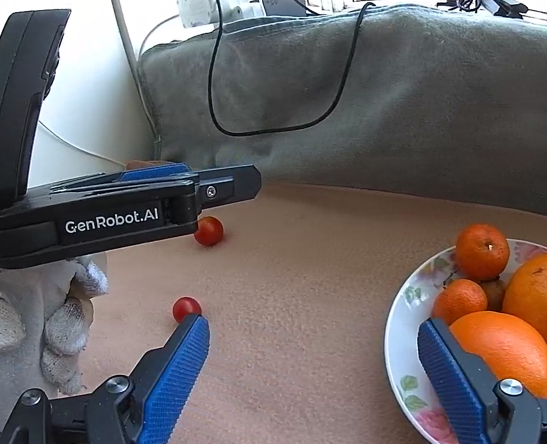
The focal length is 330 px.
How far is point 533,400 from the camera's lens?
5.4 cm

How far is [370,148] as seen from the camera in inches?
10.91

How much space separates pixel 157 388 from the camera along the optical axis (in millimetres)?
76

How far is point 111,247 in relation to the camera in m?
0.102

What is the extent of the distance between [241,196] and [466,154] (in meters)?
0.194

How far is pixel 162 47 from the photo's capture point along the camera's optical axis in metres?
0.399

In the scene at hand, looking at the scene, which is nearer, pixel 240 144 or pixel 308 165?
pixel 308 165

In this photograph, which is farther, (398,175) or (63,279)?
(398,175)

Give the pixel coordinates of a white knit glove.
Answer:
(18, 323)

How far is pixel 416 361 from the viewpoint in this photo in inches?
6.69

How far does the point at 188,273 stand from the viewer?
31.5cm

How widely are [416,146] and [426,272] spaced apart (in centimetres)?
11.1

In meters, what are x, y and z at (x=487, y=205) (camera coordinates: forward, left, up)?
(0.262, -0.202, 0.018)

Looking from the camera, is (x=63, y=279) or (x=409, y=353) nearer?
(x=63, y=279)

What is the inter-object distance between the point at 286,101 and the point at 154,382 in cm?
29.0

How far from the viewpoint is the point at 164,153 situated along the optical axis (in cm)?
47.3

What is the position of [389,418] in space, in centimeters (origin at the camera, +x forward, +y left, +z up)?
(16.1, -6.7, -11.8)

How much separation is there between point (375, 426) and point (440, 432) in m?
0.046
